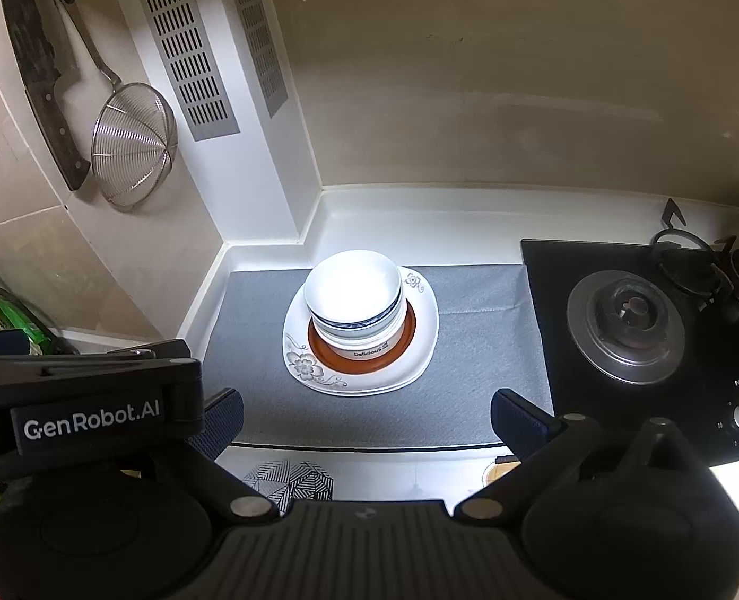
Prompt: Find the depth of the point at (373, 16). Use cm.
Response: It's 45.9 cm away.

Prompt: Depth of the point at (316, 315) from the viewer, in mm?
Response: 460 mm or so.

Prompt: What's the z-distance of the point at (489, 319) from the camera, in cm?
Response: Close to 53.6 cm.

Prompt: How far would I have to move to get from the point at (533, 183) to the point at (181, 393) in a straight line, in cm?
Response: 68.7 cm or so.

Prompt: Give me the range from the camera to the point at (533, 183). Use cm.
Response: Around 64.0 cm.

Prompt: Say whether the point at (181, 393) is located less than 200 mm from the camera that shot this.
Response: Yes

